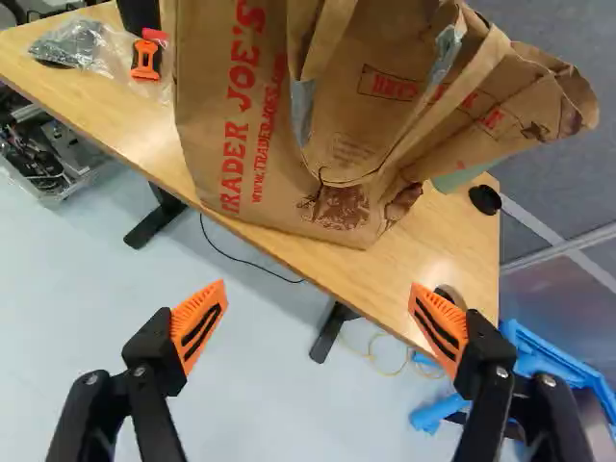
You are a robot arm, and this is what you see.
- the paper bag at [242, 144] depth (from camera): 0.27 metres
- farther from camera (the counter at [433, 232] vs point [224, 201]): The counter at [433, 232]
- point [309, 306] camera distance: 1.04 metres
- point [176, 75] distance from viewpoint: 0.21 metres
